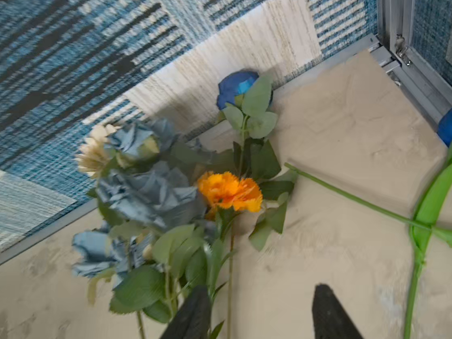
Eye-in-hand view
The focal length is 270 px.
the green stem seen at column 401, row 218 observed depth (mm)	262
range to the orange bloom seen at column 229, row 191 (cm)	27
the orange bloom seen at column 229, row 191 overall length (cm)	6
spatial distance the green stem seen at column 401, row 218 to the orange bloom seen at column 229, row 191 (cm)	17
